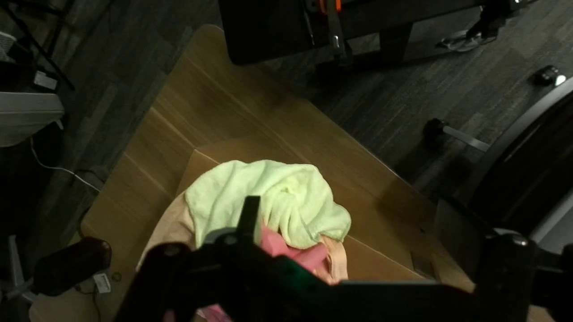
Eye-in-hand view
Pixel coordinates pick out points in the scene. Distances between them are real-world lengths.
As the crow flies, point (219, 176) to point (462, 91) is 1.19 metres.
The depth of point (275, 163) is 0.53 metres.
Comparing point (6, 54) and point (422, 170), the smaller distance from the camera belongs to point (422, 170).
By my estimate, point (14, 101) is 1.71 metres from the camera.
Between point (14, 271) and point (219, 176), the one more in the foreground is point (219, 176).
